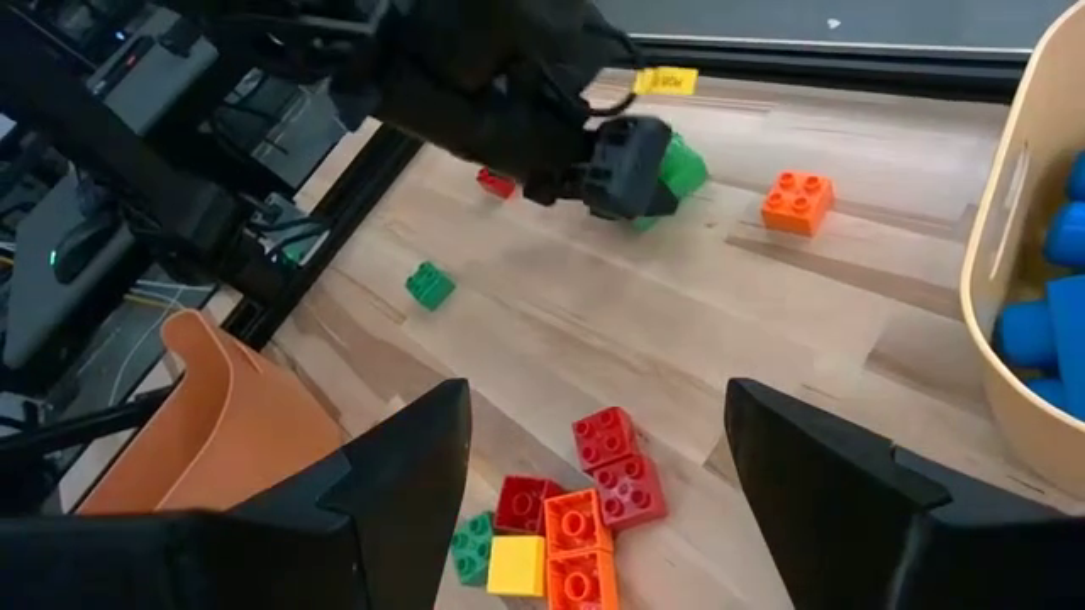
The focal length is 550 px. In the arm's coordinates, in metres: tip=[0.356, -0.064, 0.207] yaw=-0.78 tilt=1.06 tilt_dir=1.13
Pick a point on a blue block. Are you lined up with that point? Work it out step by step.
Blue block: at (1023, 329)
Going straight down, the gripper lands at: (803, 564)
Error right in the image ~ 0.110 m
Error up in the image ~ 0.069 m
Image right, in the arm's axes = (cos(yaw), sin(yaw)) = (cos(-0.78), sin(-0.78)) = (0.711, -0.703)
Image up, in the arm's axes = (-sin(yaw), cos(yaw)) = (0.703, 0.711)
Move = error right * image right + error up * image up = 0.110 * (0.711, -0.703) + 0.069 * (0.703, 0.711) = (0.127, -0.028) m
Goal = tip + move = (0.356, -0.064) + (0.127, -0.028) = (0.483, -0.092) m
Length of the move = sqrt(0.127**2 + (-0.028)**2) = 0.130 m
Lined up (within 0.02 m)? 0.130 >= 0.02, so no
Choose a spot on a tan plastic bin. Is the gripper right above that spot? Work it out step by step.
Tan plastic bin: at (1007, 271)
Going straight down, the gripper lands at: (803, 564)
Error right in the image ~ 0.115 m
Error up in the image ~ 0.097 m
Image right, in the arm's axes = (cos(yaw), sin(yaw)) = (cos(-0.78), sin(-0.78)) = (0.711, -0.703)
Image up, in the arm's axes = (-sin(yaw), cos(yaw)) = (0.703, 0.711)
Move = error right * image right + error up * image up = 0.115 * (0.711, -0.703) + 0.097 * (0.703, 0.711) = (0.150, -0.012) m
Goal = tip + move = (0.356, -0.064) + (0.150, -0.012) = (0.506, -0.076) m
Length of the move = sqrt(0.150**2 + (-0.012)**2) = 0.150 m
Lined up (within 0.02 m)? 0.150 >= 0.02, so no
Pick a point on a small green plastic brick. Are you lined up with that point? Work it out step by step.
Small green plastic brick: at (431, 285)
Going straight down, the gripper lands at: (803, 564)
Error right in the image ~ -0.243 m
Error up in the image ~ 0.237 m
Image right, in the arm's axes = (cos(yaw), sin(yaw)) = (cos(-0.78), sin(-0.78)) = (0.711, -0.703)
Image up, in the arm's axes = (-sin(yaw), cos(yaw)) = (0.703, 0.711)
Move = error right * image right + error up * image up = -0.243 * (0.711, -0.703) + 0.237 * (0.703, 0.711) = (-0.006, 0.339) m
Goal = tip + move = (0.356, -0.064) + (-0.006, 0.339) = (0.350, 0.275) m
Length of the move = sqrt((-0.006)**2 + 0.339**2) = 0.339 m
Lined up (within 0.02 m)? 0.339 >= 0.02, so no
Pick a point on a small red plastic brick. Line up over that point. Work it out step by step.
Small red plastic brick: at (526, 490)
Going straight down, the gripper lands at: (803, 564)
Error right in the image ~ -0.143 m
Error up in the image ~ 0.049 m
Image right, in the arm's axes = (cos(yaw), sin(yaw)) = (cos(-0.78), sin(-0.78)) = (0.711, -0.703)
Image up, in the arm's axes = (-sin(yaw), cos(yaw)) = (0.703, 0.711)
Move = error right * image right + error up * image up = -0.143 * (0.711, -0.703) + 0.049 * (0.703, 0.711) = (-0.067, 0.135) m
Goal = tip + move = (0.356, -0.064) + (-0.067, 0.135) = (0.289, 0.071) m
Length of the move = sqrt((-0.067)**2 + 0.135**2) = 0.151 m
Already lined up (within 0.02 m)? 0.151 >= 0.02, so no
